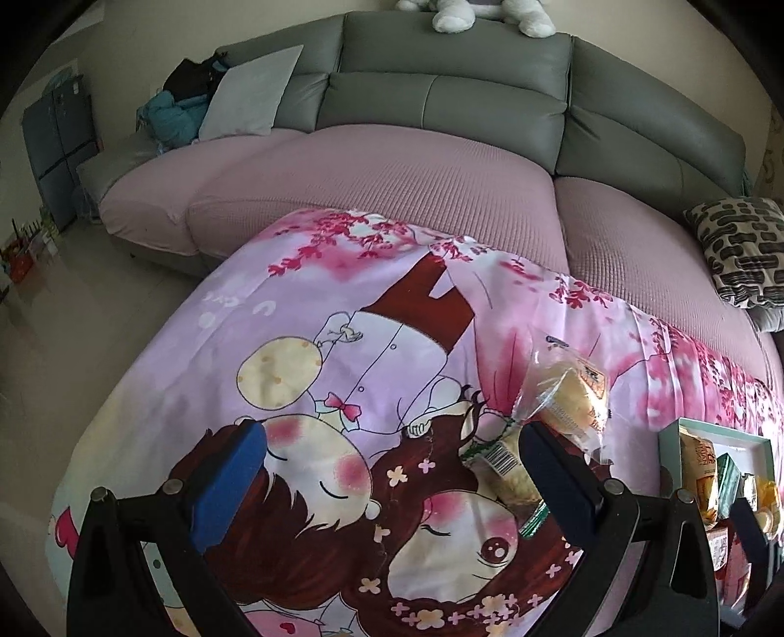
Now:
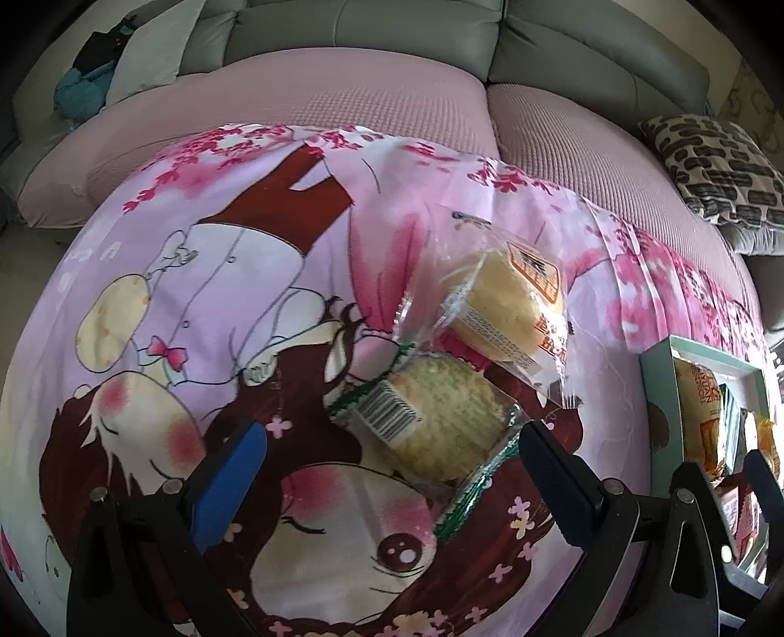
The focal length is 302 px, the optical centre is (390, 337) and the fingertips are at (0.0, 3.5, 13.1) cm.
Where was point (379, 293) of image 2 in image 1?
[495, 385]
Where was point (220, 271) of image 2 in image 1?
[385, 354]
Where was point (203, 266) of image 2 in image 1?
[370, 347]
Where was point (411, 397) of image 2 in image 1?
[515, 451]
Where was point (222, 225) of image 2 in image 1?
[383, 318]
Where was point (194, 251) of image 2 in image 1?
[359, 332]
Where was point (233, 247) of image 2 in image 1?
[394, 337]
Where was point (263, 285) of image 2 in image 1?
[420, 370]
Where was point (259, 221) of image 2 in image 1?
[410, 319]
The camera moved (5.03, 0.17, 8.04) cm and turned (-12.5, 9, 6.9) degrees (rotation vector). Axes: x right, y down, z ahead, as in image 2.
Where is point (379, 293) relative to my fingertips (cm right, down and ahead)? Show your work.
Same point in image 1: (495, 385)
Lens distortion: too large to triangulate
Depth ~ 14.9 cm
Right of the camera = (x - centre x) * depth / focal length = (379 - 390) * 14.9 / 302 = -0.5 cm
Down from the camera = (y - centre y) * depth / focal length = (293 - 337) * 14.9 / 302 = -2.2 cm
From the fingertips = (right, down, depth) - fingertips = (-0.5, -2.2, 14.9) - (0.0, 3.5, 13.1) = (-0.5, -5.7, 1.8) cm
Between the fingers? no
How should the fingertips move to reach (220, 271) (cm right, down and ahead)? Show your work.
Same point in image 1: (385, 354)
Lens distortion: too large to triangulate
Depth ~ 14.0 cm
Right of the camera ~ -9.1 cm
Down from the camera ~ -3.5 cm
From the fingertips = (right, down, depth) - fingertips = (-9.1, -3.5, 14.0) - (0.0, 3.5, 13.1) = (-9.1, -7.0, 0.9) cm
Between the fingers? no
